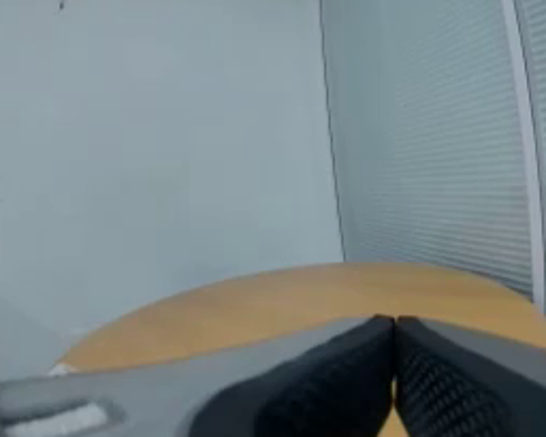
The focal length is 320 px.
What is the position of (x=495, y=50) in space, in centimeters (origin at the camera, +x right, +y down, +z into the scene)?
(53.6, -42.1, 59.6)

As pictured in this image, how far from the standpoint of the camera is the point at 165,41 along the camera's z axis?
5.435ft

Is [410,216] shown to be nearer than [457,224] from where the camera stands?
No

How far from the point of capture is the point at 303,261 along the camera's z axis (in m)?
1.843

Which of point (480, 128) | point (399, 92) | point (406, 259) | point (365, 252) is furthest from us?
point (365, 252)

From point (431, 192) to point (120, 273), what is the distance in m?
1.510

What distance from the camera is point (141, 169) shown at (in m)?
1.675

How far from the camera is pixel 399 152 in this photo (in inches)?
42.22

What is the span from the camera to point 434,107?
2.820ft

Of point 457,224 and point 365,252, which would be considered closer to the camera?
point 457,224

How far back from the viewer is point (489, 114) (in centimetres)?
66.0

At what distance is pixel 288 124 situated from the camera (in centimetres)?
180.9

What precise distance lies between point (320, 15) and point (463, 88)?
1.165 m

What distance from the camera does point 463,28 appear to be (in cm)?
67.9

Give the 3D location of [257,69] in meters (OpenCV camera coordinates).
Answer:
(-0.128, -0.832, 1.762)

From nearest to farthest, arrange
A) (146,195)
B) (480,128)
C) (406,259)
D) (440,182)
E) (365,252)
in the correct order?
(480,128) → (440,182) → (406,259) → (365,252) → (146,195)

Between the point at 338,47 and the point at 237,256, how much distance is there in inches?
46.74

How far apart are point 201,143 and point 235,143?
17.7 cm

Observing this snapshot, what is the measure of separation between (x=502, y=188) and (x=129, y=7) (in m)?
1.996

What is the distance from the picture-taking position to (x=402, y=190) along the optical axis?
1.093 m

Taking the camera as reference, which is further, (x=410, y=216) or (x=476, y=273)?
(x=410, y=216)

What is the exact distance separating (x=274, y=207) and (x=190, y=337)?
114.7 centimetres

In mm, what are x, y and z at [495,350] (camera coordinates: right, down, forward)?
(59, 41, 75)
